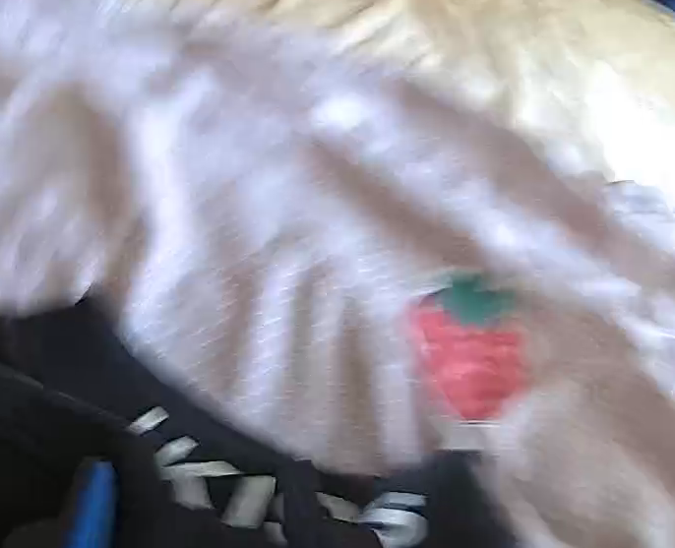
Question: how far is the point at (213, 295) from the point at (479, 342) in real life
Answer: 104 millimetres

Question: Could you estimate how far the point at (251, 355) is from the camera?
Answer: 203 millimetres

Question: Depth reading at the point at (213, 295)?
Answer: 216 millimetres

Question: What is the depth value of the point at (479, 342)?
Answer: 232 millimetres

